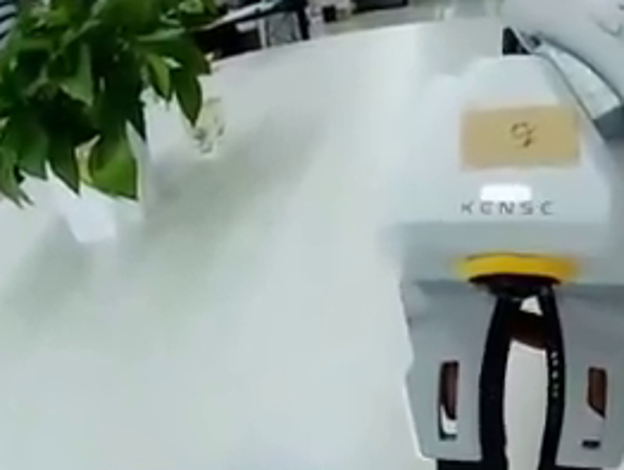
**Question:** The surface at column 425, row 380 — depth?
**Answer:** around 6.4 inches

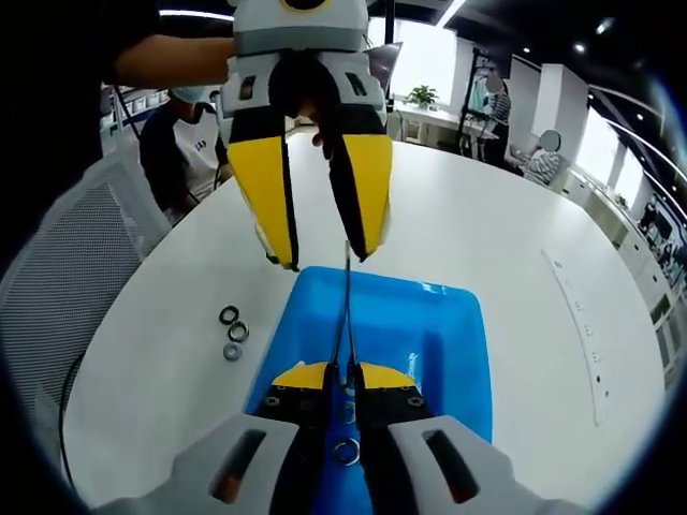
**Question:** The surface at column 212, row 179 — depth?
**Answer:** around 27.1 inches

